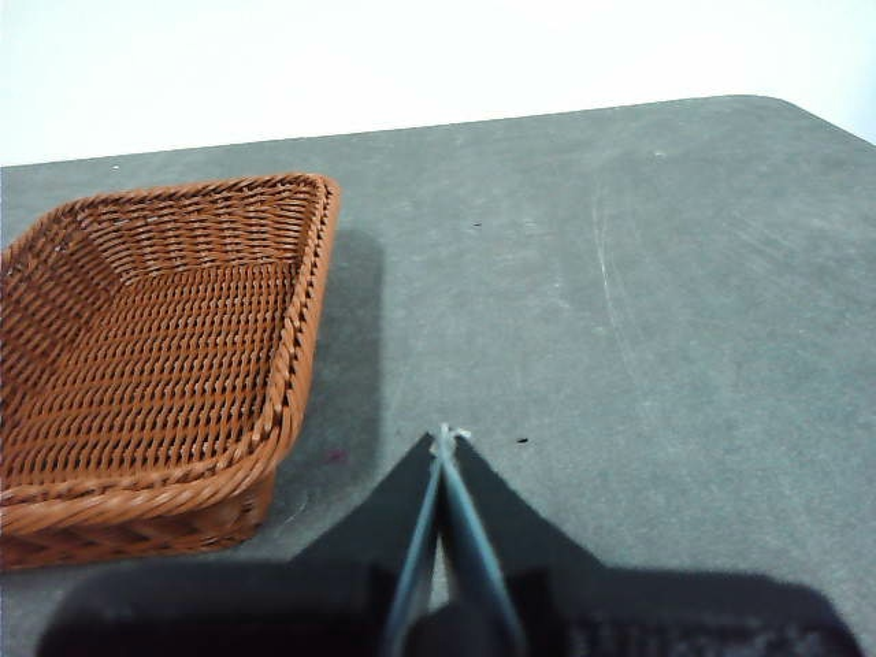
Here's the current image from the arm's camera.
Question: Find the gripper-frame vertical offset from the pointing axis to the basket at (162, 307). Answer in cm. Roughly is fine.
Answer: down 6 centimetres

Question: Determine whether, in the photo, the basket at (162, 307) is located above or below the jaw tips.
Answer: above

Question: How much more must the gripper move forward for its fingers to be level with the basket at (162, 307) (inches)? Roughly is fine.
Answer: ~10 inches

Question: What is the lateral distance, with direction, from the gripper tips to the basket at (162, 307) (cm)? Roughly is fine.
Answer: left 18 centimetres

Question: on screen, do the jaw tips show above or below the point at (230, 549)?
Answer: above

